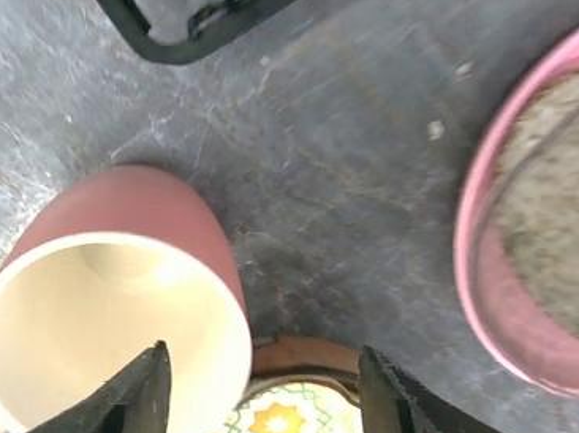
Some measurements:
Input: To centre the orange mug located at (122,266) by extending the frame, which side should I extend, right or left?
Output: left
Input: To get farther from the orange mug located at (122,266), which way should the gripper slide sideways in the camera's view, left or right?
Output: right
